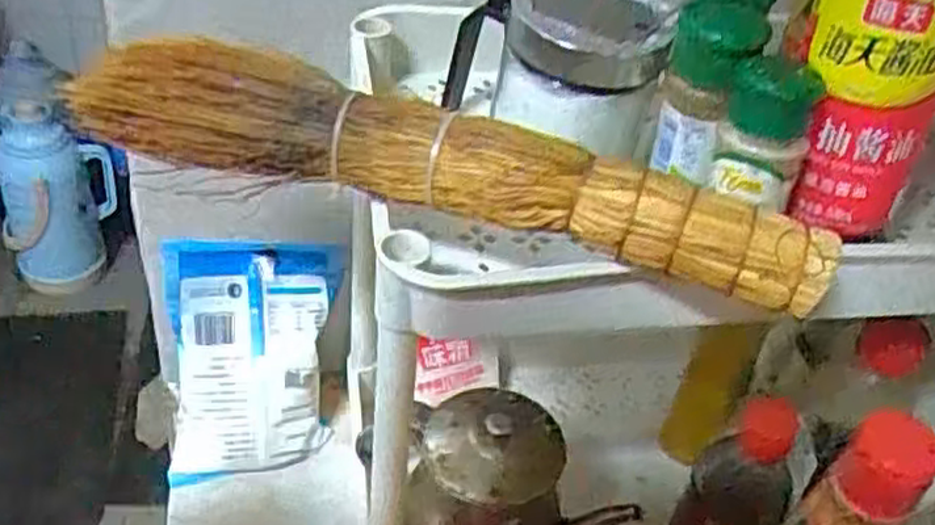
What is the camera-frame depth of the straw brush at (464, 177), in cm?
36.6
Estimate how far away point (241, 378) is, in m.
0.612
